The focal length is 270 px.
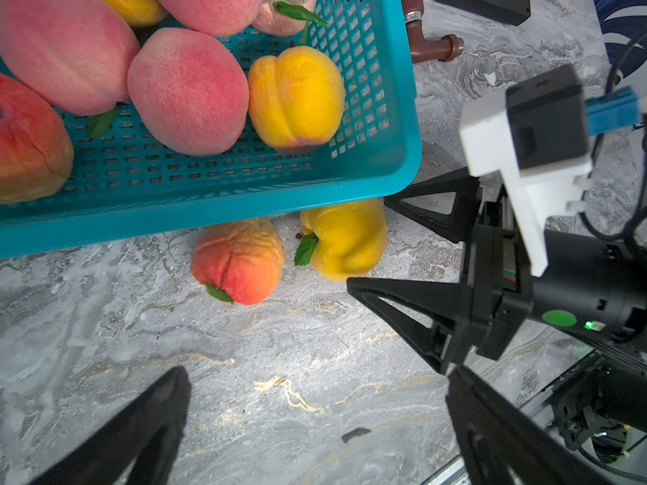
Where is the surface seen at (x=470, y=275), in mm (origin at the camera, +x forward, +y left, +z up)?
(177, -95, -19)

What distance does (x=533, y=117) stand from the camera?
0.121 m

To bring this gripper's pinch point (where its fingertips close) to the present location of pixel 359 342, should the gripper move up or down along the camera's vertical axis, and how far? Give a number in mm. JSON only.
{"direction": "down", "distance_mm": 51}

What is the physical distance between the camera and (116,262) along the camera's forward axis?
0.219m

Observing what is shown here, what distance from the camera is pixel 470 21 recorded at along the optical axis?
1.165ft

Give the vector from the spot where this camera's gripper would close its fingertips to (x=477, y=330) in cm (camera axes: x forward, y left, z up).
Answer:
(6.0, -8.8, 0.0)

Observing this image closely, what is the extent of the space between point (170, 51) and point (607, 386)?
635 mm

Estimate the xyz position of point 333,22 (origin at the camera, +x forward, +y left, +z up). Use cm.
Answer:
(23.2, -0.9, 18.2)

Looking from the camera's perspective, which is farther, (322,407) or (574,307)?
(322,407)

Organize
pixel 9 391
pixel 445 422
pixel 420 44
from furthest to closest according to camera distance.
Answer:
1. pixel 445 422
2. pixel 420 44
3. pixel 9 391

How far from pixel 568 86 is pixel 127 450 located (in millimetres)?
196

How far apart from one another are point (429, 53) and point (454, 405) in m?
0.344

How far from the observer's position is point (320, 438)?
0.272m

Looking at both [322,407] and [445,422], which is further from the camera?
[445,422]

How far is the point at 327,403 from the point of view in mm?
275

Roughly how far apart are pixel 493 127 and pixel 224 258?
0.173 metres

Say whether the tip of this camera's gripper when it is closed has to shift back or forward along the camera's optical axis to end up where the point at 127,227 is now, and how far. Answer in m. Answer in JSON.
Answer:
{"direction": "forward", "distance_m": 0.037}

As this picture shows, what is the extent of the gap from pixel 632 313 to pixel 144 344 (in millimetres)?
335

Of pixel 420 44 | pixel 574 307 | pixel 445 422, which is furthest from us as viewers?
pixel 445 422

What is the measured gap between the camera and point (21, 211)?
0.648 feet

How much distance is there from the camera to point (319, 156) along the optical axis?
0.275 meters

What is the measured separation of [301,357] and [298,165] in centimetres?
17.6

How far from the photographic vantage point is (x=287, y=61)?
19.4cm

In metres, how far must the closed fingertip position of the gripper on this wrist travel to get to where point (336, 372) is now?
0.197

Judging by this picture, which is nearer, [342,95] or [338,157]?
[342,95]

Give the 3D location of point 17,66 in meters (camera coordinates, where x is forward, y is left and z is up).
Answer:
(0.152, 0.179, 0.096)

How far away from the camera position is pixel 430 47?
0.306m
